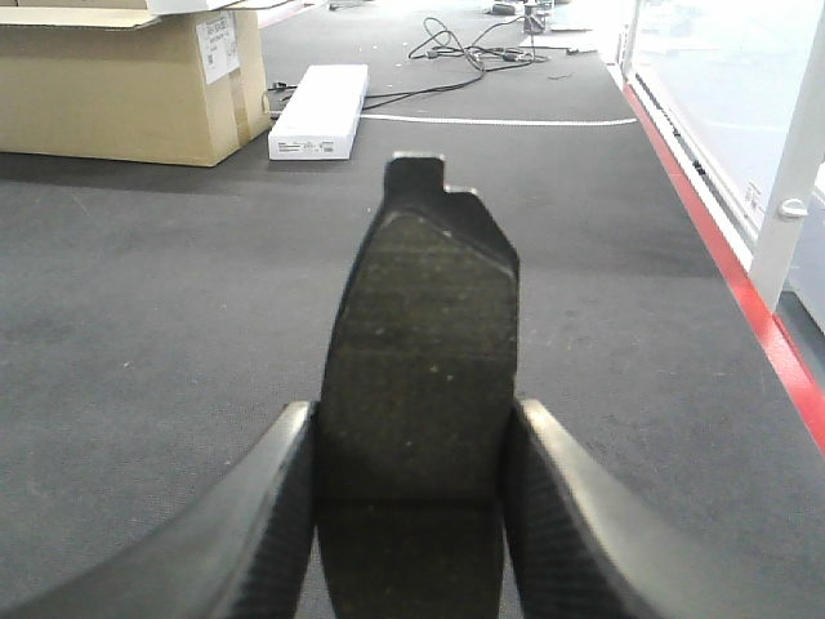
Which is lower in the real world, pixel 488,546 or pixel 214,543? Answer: Pixel 488,546 is lower.
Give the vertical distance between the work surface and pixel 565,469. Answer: Its height is 28.9 cm.
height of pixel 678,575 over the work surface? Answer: It's 30.0 cm up.
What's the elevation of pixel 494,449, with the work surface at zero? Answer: It's 27.6 cm up.
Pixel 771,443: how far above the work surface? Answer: Its height is 0.0 cm.
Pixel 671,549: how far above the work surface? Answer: Its height is 29.7 cm.
